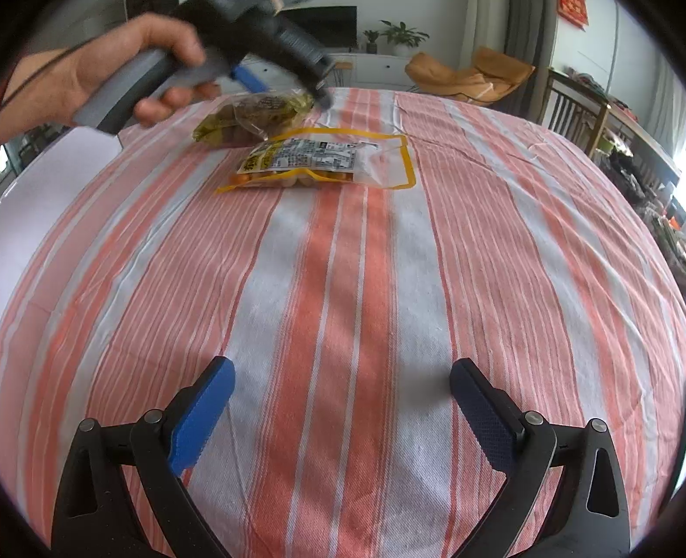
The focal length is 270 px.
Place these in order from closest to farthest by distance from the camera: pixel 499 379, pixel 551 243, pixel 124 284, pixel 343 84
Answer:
pixel 499 379, pixel 124 284, pixel 551 243, pixel 343 84

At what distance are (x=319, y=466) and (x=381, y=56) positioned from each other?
2.774m

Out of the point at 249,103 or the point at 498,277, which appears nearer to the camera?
the point at 498,277

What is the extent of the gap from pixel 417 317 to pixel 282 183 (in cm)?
14.1

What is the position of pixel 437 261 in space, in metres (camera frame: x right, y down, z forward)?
(0.057, -0.011, 0.156)

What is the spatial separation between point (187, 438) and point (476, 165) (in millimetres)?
301

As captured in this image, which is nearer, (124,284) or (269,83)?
(124,284)

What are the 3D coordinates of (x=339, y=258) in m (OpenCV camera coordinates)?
(-0.002, -0.012, 0.157)

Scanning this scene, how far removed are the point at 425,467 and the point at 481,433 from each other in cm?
3.1

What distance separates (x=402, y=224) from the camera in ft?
0.576

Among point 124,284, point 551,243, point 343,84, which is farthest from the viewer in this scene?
point 343,84

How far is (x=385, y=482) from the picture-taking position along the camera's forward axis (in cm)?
8.6

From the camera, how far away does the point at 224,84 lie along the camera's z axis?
2085 mm

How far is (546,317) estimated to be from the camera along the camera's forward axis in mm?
130

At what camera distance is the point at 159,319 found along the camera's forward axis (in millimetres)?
131

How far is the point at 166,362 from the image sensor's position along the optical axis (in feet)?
0.377

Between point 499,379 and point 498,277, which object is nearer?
point 499,379

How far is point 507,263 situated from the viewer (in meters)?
0.156

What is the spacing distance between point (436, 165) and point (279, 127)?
0.157m

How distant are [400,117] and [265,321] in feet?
1.039

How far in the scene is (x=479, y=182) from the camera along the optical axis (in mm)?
215

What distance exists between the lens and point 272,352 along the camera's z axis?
4.79 inches

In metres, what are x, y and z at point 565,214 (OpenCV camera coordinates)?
(0.223, -0.066, 0.196)
